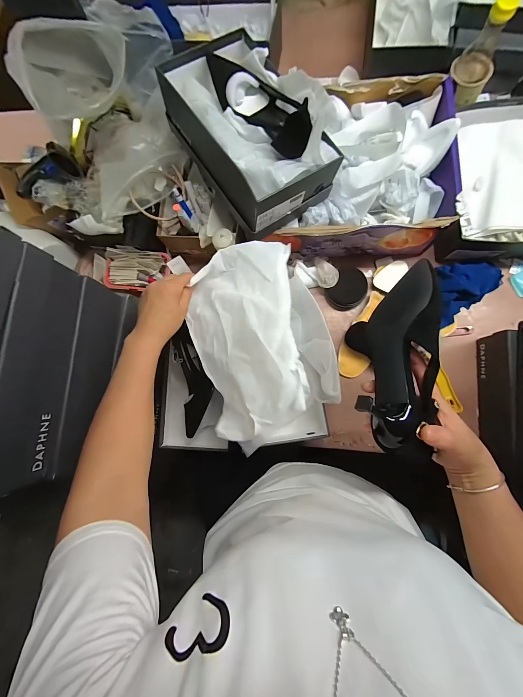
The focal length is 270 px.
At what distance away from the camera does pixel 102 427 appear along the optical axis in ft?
1.07

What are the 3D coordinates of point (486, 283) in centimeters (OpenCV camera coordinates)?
(48.6, -14.0, 58.6)

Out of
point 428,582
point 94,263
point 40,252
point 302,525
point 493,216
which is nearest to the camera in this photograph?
point 428,582

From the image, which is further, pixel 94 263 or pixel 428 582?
pixel 94 263

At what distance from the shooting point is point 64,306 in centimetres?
37.8

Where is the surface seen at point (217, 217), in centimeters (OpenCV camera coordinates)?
(-9.4, -28.0, 57.9)

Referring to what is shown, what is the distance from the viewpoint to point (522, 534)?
0.989 ft

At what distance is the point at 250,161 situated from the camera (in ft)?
1.42

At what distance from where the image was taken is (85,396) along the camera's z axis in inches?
17.03

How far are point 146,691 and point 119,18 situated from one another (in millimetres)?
854

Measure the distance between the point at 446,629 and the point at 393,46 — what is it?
1079 millimetres

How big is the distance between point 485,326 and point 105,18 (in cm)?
92.9

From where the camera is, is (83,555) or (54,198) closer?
(83,555)

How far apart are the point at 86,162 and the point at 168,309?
1.658ft

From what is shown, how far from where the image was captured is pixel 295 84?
433 millimetres

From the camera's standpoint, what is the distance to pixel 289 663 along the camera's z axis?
171 millimetres

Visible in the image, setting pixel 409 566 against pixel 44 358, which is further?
pixel 44 358

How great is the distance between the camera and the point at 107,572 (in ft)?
0.72

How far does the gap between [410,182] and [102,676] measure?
2.426 ft

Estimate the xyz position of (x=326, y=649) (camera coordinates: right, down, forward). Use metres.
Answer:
(0.043, 0.199, 0.179)

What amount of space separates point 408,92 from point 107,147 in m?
0.66

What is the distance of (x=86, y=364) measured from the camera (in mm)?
428

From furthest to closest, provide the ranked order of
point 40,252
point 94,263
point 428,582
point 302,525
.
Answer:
point 94,263, point 40,252, point 302,525, point 428,582
